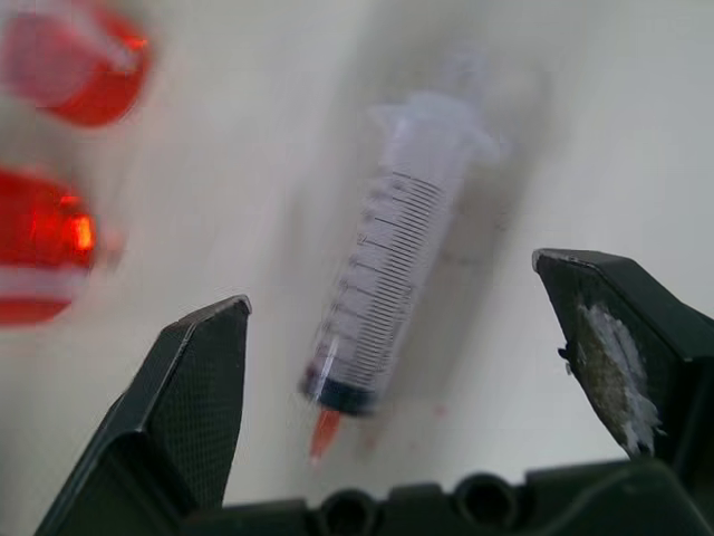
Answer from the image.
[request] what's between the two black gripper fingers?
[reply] a clear plastic syringe
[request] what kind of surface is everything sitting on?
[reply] it's a plain whitish surface with a few faint reddish marks.
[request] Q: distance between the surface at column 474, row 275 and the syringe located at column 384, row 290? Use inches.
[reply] 1.5 in.
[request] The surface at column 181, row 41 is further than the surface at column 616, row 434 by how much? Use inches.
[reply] 5.5 in.
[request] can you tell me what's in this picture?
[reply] a black gripper is open around a clear syringe with a reddish tip on a pale surface, with two shiny red objects off to the left.
